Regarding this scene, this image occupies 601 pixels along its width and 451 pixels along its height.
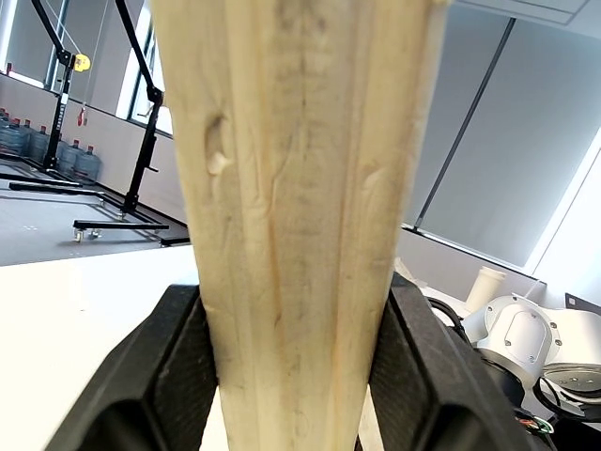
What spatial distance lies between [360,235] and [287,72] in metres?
0.03

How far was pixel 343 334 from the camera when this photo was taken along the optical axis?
66mm

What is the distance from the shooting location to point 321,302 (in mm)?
62

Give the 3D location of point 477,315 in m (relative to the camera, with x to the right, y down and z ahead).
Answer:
(0.159, 0.062, 0.257)

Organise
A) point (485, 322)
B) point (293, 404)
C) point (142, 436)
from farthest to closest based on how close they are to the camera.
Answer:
point (485, 322), point (293, 404), point (142, 436)

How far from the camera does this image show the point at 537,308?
0.24 meters

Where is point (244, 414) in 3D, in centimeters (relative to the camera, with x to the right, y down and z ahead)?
(-1.5, 4.7, 8.0)

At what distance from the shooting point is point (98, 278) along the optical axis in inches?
16.48

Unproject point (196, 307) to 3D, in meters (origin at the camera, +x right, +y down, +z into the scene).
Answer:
(-0.024, 0.014, 0.065)

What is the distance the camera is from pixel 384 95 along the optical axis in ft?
0.14

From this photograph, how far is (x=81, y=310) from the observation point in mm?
343

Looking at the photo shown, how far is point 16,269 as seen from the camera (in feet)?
1.21

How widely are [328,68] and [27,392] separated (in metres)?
0.33

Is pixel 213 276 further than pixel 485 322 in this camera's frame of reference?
No

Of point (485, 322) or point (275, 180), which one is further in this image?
point (485, 322)

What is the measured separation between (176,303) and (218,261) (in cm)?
1.6

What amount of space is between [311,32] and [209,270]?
46 millimetres

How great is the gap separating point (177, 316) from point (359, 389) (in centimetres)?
5.2

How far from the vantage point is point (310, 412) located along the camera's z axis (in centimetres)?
7.8

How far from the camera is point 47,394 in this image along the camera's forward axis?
23.3cm

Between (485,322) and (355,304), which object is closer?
(355,304)

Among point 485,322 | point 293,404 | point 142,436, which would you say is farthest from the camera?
point 485,322

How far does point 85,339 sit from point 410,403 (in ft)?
1.18
